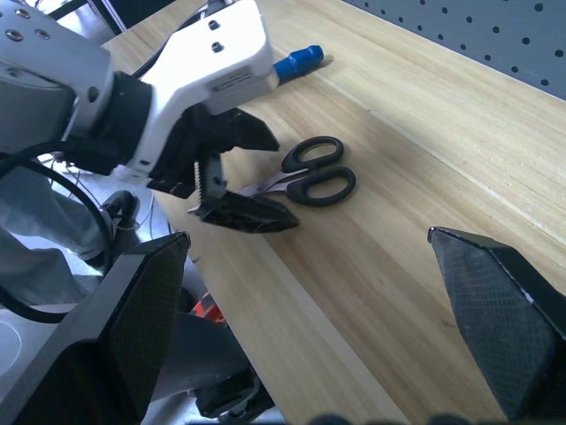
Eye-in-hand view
What's the z-distance of the point at (150,82) from the camera, in inches? 7.1 inches
What's the z-distance of the point at (526,159) from the camera, in inches? 9.5 inches
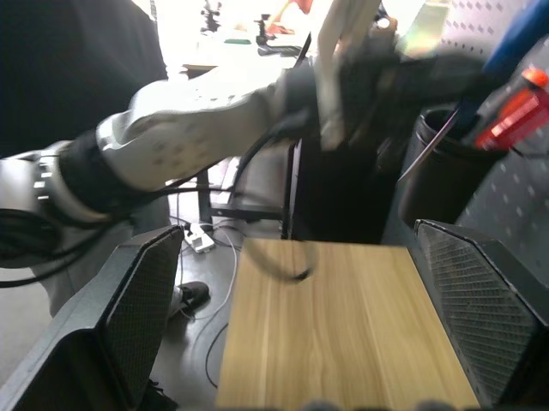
What's the z-distance of the point at (138,354) from the camera, in inches? 2.8 inches
What's the z-distance of the point at (220,396) from the camera, in inches? 14.5 inches
